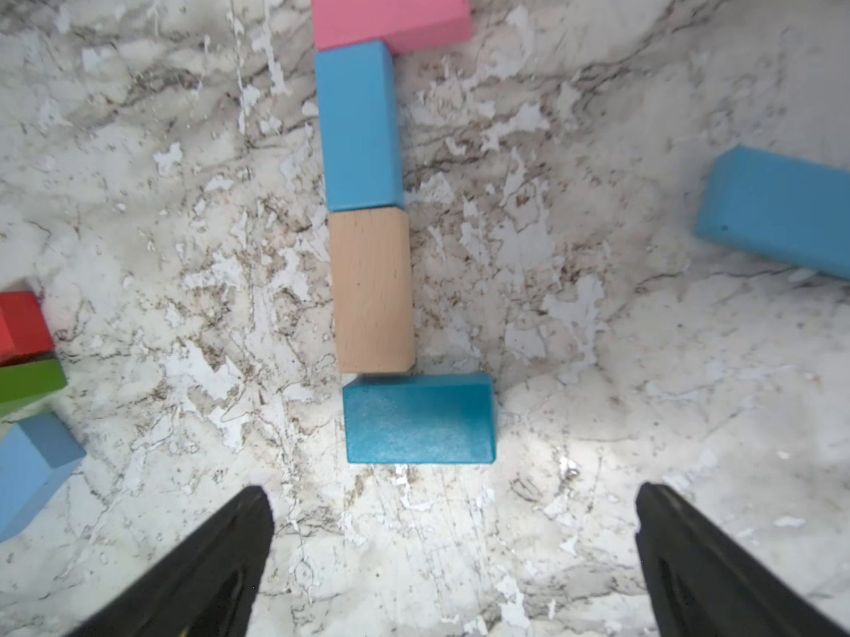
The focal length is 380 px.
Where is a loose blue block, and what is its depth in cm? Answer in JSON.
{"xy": [810, 213], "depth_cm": 12.6}
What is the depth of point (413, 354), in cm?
15.5
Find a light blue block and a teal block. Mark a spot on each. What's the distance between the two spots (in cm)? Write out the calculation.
Light blue block: at (360, 127), depth ≈ 14.7 cm
Teal block: at (419, 418), depth ≈ 14.8 cm
Offset in the image plane ≈ 10.7 cm
Depth offset = 14.8 - 14.7 = 0.1 cm
Total distance = √(offset in the image plane² + depth offset²) = √(10.7² + 0.1²) = 10.7 cm
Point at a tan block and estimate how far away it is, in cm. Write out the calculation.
Location: (373, 290)
Opposite edges: (332, 293), (411, 289)
Span in pixels = √((411 - 332)² + (293 - 289)²) = 79 px
Actual span ≈ 3.2 cm
Depth = focal length · actual span / span in pixels = 380 · 3.2 / 79 = 15.4 cm
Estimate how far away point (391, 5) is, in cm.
14.2
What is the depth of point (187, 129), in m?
0.174
